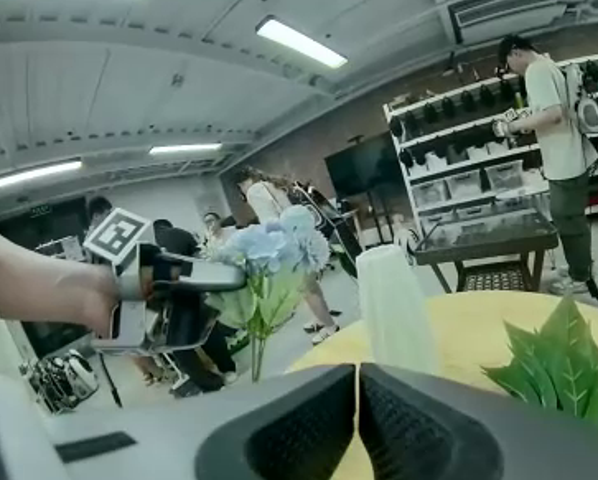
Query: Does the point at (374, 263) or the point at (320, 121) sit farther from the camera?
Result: the point at (320, 121)
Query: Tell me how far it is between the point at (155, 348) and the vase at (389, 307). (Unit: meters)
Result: around 0.27 metres
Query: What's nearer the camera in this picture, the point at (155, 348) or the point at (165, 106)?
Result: the point at (155, 348)
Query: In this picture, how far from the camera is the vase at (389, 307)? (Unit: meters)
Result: around 0.21 metres
